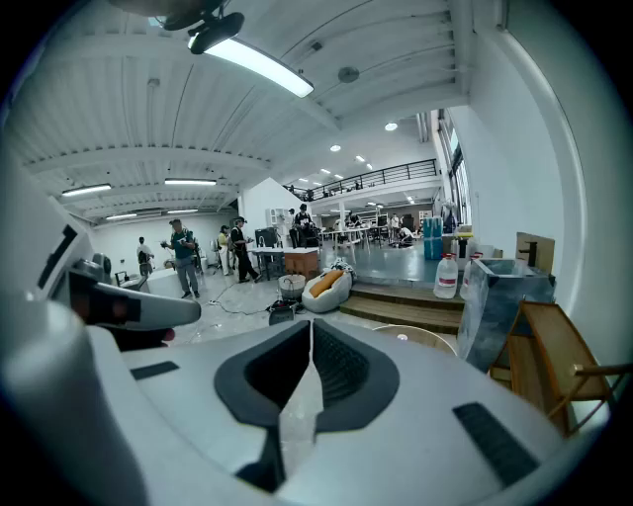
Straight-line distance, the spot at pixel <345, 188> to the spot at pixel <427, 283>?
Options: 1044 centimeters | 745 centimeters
745 centimeters

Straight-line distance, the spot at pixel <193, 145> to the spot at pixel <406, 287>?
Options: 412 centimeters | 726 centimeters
412 centimeters

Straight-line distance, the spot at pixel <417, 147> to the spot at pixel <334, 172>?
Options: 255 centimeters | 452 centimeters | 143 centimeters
452 centimeters

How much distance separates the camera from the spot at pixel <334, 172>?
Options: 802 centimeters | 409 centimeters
802 centimeters

